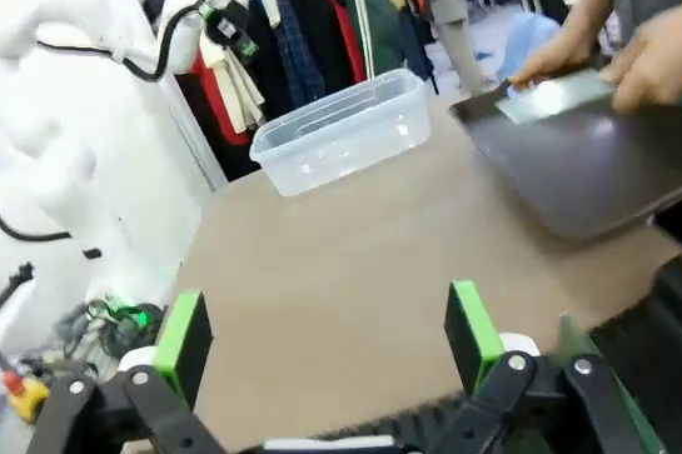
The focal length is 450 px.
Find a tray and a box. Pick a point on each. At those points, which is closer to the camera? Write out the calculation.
Tray: pixel (582, 164), depth: about 39.9 cm
Box: pixel (343, 133), depth: about 73.7 cm
Depths: 39.9 < 73.7
Answer: tray
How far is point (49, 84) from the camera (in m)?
1.78
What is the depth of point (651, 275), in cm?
30.9
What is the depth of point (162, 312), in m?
0.87
